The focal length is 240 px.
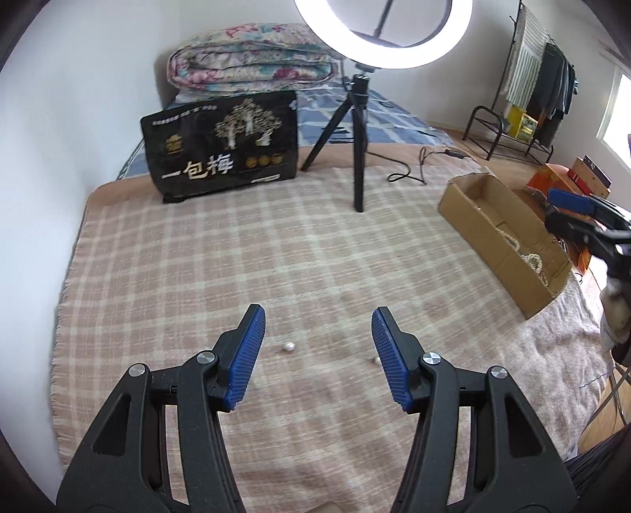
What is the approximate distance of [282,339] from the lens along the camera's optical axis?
222mm

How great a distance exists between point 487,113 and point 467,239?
2049mm

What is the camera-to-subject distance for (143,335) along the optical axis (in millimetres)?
196

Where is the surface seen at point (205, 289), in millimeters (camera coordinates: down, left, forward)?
(45, 122, 245)

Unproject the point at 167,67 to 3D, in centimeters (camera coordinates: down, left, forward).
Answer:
(-72.6, 59.6, 62.5)

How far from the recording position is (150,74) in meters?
0.535

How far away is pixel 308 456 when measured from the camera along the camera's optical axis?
0.150m

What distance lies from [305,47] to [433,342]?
3.369 feet

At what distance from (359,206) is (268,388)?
27.8 cm

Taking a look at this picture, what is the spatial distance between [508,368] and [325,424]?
233mm

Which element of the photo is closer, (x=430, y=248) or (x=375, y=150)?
(x=430, y=248)

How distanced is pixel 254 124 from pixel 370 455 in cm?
41.8

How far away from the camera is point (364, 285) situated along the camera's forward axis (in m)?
0.272

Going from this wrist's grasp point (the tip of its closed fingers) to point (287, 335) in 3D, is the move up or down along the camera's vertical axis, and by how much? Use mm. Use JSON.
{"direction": "down", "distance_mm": 49}

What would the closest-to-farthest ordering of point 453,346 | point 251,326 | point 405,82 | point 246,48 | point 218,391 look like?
point 218,391, point 251,326, point 453,346, point 246,48, point 405,82

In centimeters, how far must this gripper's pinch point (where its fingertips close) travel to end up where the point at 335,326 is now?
11.7

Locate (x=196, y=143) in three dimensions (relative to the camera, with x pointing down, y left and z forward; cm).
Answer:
(-15.0, 17.0, 29.2)

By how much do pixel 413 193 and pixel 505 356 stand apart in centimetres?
31.0

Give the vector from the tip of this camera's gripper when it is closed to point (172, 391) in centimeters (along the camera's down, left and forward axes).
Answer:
(1.3, 4.8, -7.0)

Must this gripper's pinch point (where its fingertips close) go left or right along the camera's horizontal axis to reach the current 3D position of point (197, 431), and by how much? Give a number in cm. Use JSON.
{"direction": "left", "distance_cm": 3.0}

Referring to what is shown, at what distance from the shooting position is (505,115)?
1.323 meters

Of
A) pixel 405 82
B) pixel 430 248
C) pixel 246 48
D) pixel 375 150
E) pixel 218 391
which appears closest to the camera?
pixel 218 391

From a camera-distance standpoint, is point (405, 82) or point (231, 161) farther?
point (405, 82)

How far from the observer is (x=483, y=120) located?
57.63 inches

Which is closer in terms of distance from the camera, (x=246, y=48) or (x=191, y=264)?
(x=191, y=264)

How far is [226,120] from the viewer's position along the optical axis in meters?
0.292

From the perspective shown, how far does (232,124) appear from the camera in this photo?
299mm
